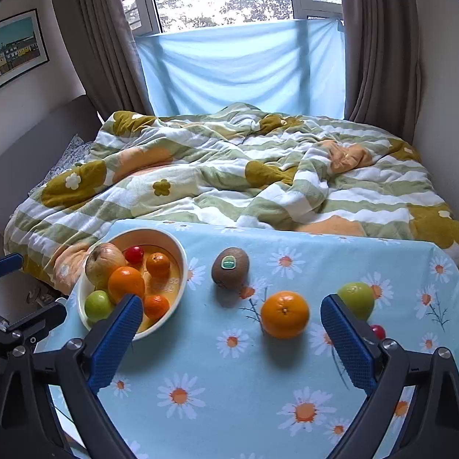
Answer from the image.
Moving from the kiwi to the apple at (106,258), does the horizontal pixel coordinate increase? No
If the wrist turned the camera toward the apple, would it be turning left or right? Left
